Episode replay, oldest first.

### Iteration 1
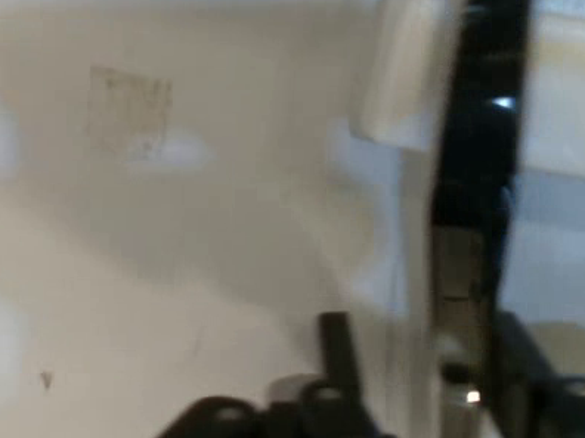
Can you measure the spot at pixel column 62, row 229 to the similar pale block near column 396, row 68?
They're about 3.5 in apart.
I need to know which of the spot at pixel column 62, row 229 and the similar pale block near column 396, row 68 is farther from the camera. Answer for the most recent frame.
The spot at pixel column 62, row 229 is further away.
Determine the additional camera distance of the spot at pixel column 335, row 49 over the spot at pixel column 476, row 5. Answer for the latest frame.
Approximately 1.0 in.

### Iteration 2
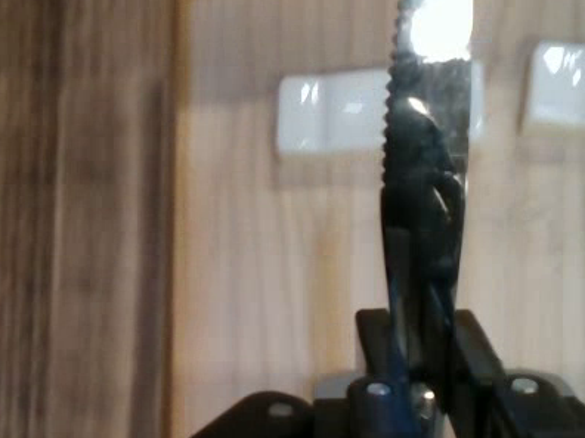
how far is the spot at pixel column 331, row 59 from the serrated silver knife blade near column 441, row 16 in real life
I get 12.8 in.

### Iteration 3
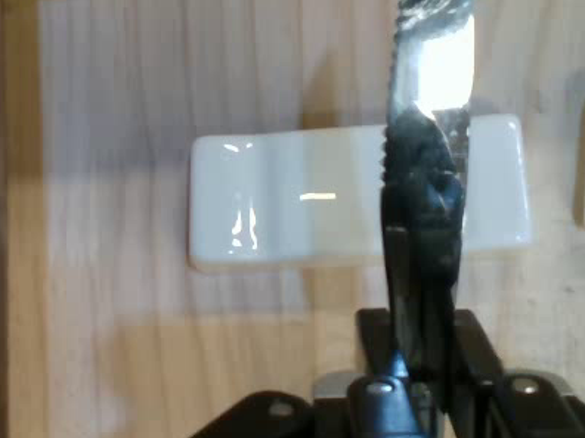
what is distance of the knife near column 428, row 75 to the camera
The camera is 6.4 in from the knife near column 428, row 75.
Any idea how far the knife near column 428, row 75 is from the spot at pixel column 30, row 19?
approx 7.7 in
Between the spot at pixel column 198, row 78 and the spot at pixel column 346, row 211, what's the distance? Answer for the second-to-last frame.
Somewhere around 4.5 in.

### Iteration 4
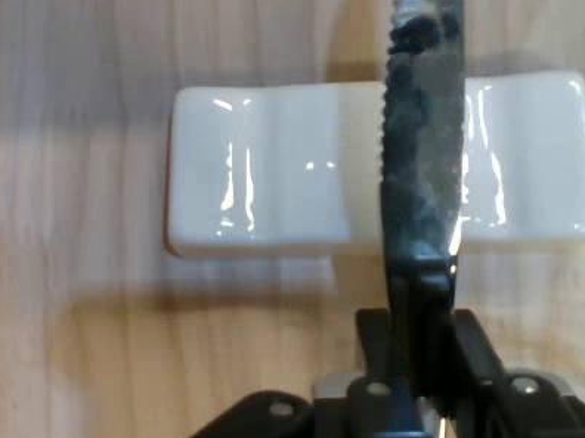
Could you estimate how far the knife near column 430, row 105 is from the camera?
Roughly 6.8 in from the viewpoint.
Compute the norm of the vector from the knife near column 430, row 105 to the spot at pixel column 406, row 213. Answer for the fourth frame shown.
Estimated: 0.8 in.
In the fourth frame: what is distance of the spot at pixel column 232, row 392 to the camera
Estimated at 9.4 in.
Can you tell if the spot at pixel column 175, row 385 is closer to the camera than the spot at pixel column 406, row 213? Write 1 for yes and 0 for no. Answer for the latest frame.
0
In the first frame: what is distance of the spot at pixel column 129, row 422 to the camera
Somewhere near 8.9 in.
